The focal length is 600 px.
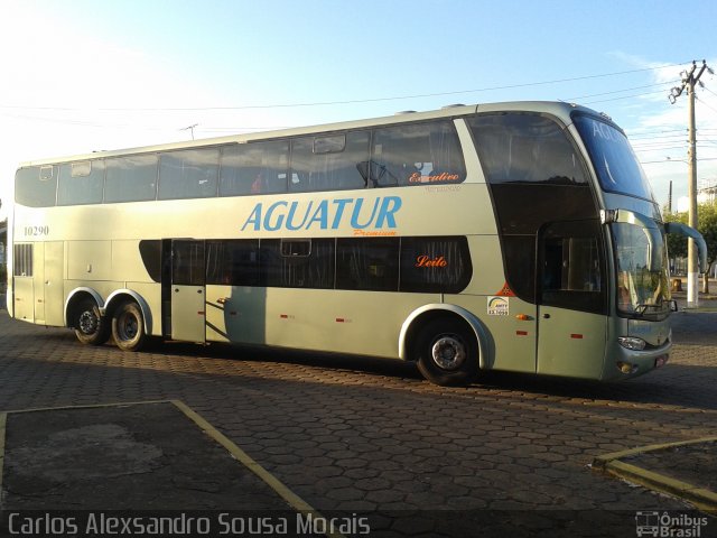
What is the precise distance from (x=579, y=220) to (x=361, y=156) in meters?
3.63

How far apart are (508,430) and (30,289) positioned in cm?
1240

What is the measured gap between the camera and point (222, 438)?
19.4 ft

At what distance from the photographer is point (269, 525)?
3977mm

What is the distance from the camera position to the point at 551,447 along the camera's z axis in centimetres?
600

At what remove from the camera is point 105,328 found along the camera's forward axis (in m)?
13.3

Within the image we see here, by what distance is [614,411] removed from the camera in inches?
304

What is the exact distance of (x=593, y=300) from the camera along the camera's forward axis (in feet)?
26.0

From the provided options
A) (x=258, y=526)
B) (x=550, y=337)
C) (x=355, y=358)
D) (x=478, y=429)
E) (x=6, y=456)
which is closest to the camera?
(x=258, y=526)

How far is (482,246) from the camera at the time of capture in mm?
8734

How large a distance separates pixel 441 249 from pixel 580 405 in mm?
2916

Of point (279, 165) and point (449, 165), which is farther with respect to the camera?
point (279, 165)

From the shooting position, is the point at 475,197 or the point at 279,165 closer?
the point at 475,197

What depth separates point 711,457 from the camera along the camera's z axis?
17.5 ft

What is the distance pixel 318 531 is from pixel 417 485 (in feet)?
3.92

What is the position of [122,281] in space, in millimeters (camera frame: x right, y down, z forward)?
(-5033, 275, 12844)

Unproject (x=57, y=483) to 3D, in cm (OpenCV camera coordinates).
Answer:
(-234, 167, 468)

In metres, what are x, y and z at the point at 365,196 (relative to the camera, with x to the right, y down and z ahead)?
(0.12, -1.17, 9.74)

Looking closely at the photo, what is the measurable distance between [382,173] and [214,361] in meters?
5.15

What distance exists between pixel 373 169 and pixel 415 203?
967 millimetres

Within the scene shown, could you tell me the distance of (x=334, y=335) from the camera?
1005 centimetres

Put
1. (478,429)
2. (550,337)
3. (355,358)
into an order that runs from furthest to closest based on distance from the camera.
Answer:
1. (355,358)
2. (550,337)
3. (478,429)

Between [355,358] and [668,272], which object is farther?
[355,358]
